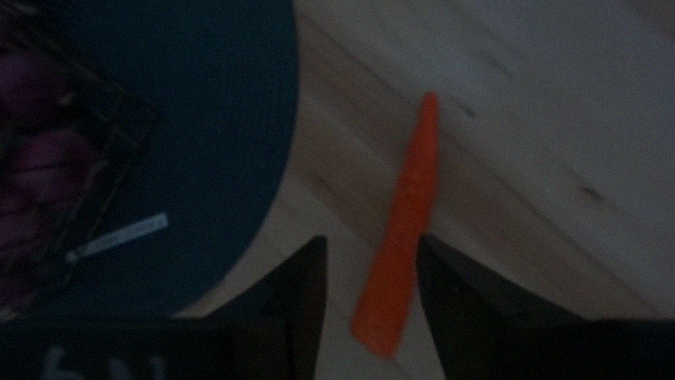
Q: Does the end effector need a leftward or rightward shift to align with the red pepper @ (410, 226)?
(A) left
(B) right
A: (B) right
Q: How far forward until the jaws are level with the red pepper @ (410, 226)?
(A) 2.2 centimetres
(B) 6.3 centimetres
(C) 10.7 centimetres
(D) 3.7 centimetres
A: (B) 6.3 centimetres
